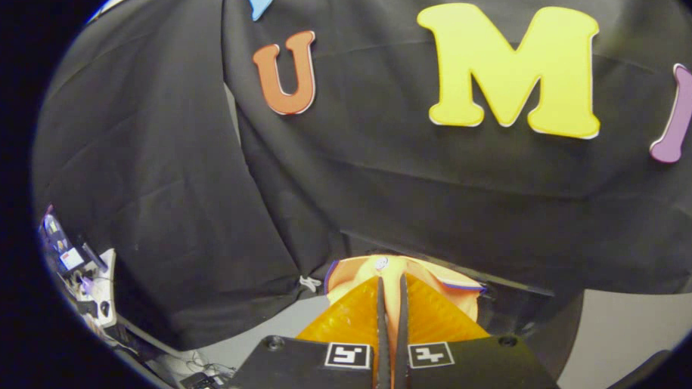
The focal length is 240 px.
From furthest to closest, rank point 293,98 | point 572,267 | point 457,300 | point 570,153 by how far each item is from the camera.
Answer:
point 293,98
point 572,267
point 570,153
point 457,300

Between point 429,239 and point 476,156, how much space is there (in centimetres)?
36.2

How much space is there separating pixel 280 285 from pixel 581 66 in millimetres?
1658

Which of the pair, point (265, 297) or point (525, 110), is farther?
point (265, 297)

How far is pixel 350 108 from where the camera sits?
61.9 centimetres

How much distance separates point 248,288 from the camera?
1230 mm

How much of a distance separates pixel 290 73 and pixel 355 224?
2.166 feet

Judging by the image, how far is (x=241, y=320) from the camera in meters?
1.267

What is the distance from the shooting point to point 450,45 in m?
0.353

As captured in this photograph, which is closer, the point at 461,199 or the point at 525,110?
the point at 525,110

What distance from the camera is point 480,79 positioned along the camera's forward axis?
36.1cm

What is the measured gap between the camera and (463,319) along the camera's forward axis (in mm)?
84

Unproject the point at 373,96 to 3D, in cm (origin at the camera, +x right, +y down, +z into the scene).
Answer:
(6.0, -27.7, 55.3)

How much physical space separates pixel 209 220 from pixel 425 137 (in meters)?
0.954

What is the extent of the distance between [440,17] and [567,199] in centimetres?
54.1

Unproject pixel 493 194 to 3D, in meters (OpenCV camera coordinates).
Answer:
(0.347, 0.004, 0.504)

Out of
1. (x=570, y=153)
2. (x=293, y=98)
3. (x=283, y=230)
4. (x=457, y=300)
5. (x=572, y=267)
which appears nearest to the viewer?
(x=457, y=300)

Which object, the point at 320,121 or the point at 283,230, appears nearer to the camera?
the point at 320,121

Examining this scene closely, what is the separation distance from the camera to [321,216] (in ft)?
3.508

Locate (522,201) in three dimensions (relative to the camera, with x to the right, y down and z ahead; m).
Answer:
(0.409, 0.025, 0.461)

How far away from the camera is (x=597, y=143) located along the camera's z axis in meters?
0.270

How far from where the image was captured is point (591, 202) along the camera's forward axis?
339mm

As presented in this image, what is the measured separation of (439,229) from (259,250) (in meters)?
0.890
